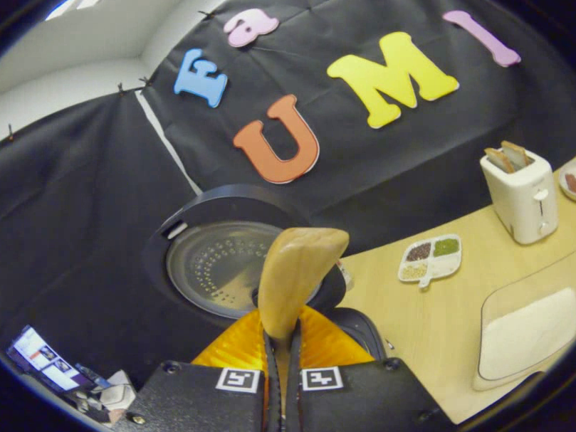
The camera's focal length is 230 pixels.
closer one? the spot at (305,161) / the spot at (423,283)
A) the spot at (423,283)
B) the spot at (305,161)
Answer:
A
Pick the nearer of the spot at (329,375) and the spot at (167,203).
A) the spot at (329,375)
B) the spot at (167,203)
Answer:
A
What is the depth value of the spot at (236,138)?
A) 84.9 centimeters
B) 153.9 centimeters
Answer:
A
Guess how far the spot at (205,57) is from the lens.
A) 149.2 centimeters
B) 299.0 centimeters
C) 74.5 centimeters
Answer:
C
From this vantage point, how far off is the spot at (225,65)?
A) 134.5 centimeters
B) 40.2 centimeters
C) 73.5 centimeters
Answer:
C
